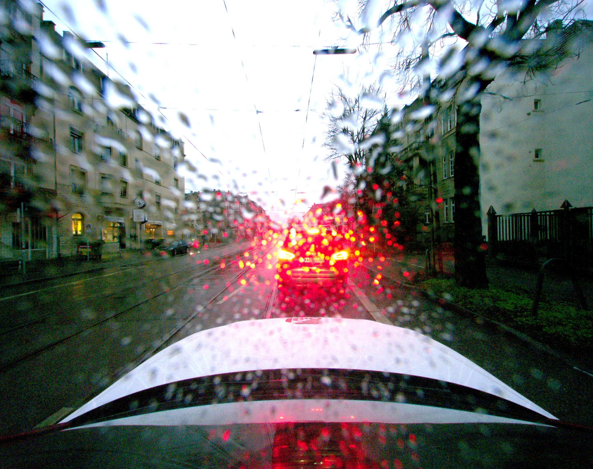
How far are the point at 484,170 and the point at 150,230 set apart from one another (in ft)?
148

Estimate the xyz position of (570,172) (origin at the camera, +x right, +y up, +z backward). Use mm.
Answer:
(19381, 4306, -15962)

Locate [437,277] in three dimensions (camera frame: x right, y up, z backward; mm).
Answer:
(3971, -1276, -6461)

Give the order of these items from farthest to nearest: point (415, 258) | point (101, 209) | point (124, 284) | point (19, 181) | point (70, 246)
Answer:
1. point (101, 209)
2. point (70, 246)
3. point (19, 181)
4. point (415, 258)
5. point (124, 284)

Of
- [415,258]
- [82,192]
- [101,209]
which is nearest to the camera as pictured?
[415,258]

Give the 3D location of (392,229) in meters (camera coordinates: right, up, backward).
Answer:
(6.97, 0.25, -16.80)

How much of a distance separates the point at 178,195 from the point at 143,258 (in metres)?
21.0

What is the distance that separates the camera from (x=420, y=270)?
28.5 ft

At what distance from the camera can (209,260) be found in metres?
14.5

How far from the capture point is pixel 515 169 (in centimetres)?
1725

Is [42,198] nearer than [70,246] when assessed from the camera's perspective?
Yes

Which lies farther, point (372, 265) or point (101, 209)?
point (101, 209)

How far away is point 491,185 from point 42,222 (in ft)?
110

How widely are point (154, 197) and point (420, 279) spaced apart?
108 feet

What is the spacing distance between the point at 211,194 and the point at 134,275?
5052cm

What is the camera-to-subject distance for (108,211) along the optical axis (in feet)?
69.6

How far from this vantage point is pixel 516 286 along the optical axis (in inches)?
203

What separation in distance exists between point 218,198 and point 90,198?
37084mm

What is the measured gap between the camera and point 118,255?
62.1 ft

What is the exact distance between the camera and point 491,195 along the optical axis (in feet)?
56.3

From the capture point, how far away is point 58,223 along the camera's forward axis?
1686cm

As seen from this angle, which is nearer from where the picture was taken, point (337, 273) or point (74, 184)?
point (337, 273)

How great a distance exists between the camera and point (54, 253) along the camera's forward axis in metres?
16.6
